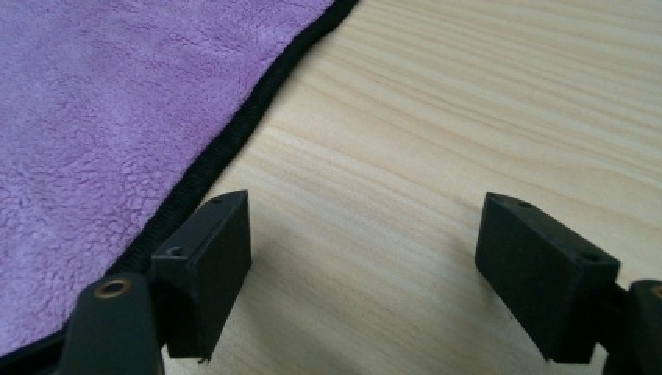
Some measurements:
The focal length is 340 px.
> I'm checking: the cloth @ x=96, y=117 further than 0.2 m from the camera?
No.
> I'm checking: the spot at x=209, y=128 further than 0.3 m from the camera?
No.
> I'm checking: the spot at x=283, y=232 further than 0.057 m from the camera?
Yes.
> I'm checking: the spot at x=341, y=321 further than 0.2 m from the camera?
No.
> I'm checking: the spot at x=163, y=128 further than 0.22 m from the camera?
No.
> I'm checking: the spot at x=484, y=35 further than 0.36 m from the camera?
No.
